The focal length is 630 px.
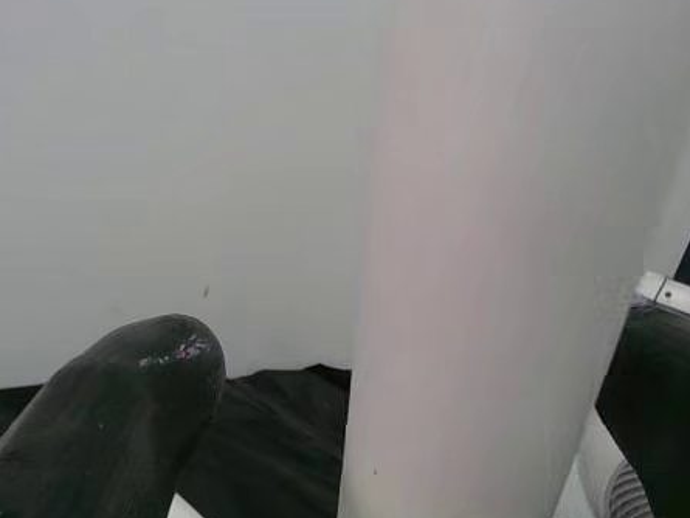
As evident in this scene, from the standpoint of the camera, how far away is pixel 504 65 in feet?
0.197

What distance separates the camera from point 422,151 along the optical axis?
0.225 ft

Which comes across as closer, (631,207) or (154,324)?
(631,207)

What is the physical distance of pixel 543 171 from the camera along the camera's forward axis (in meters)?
0.061

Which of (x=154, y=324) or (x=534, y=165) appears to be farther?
(x=154, y=324)

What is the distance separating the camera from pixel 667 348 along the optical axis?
7.9 centimetres

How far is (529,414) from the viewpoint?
0.233 ft

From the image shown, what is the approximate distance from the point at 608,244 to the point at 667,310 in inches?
1.33

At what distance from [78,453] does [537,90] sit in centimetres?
5.6

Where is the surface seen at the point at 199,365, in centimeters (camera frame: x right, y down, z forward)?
(-2.0, 1.5, 8.7)

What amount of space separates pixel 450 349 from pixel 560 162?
0.024 metres

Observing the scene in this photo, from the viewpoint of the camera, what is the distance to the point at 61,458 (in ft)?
0.197

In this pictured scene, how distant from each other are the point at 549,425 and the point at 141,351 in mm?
50

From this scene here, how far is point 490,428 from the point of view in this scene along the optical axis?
0.073 meters

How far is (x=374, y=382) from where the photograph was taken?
0.080m

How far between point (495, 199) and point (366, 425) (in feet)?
0.117

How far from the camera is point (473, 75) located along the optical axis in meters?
0.062

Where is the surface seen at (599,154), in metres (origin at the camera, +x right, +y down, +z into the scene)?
(0.024, -0.010, 0.059)

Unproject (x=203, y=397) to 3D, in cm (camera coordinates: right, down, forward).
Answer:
(-1.9, 1.9, 8.7)

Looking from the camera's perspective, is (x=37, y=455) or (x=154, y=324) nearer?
(x=37, y=455)

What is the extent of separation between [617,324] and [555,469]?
0.021 m
